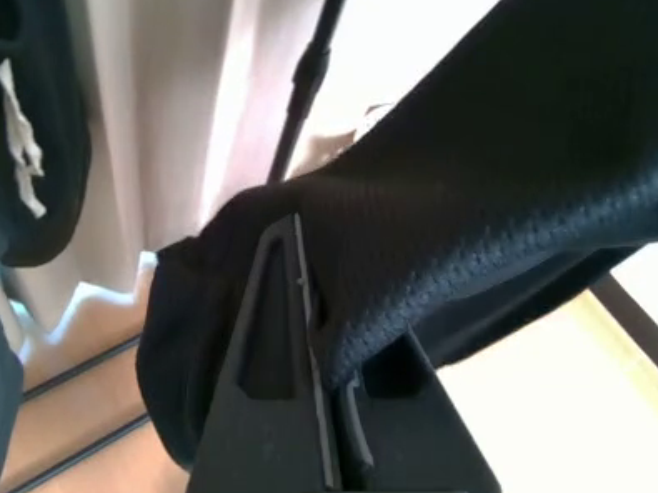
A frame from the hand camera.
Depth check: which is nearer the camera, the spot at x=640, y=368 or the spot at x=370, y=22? the spot at x=370, y=22
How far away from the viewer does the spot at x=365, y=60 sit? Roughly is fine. 95 cm
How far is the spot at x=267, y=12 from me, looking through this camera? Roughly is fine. 75 cm
